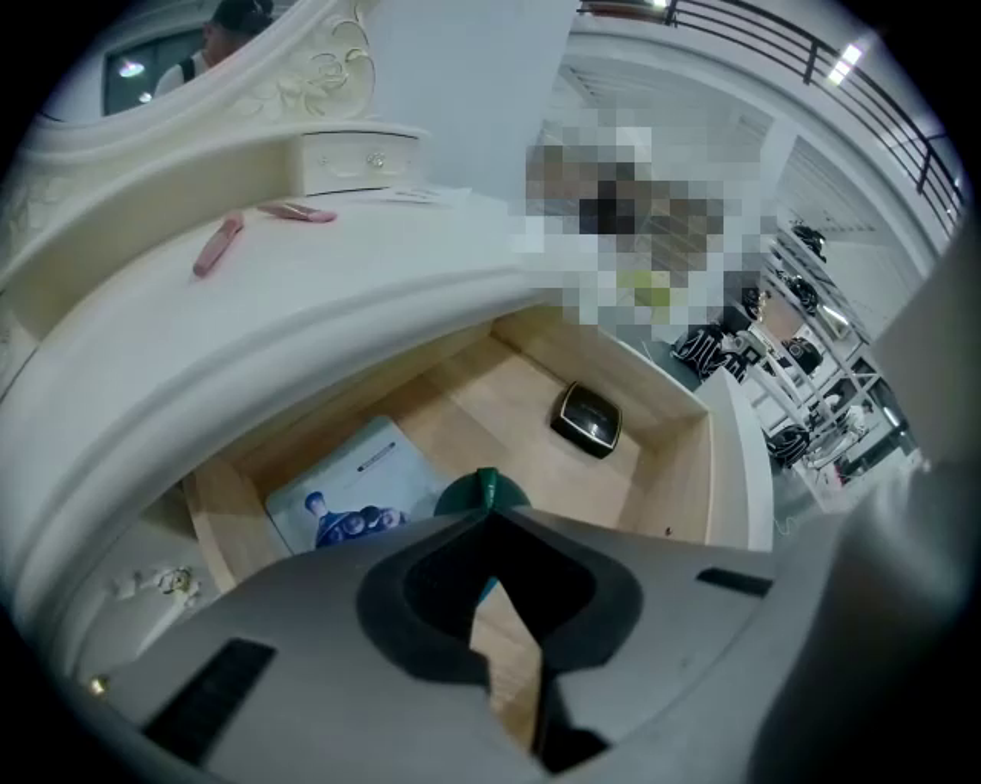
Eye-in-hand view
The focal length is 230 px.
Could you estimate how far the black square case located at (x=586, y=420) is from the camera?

21.4 cm

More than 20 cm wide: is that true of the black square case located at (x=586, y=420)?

no

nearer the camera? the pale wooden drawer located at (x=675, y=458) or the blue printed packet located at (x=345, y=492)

the blue printed packet

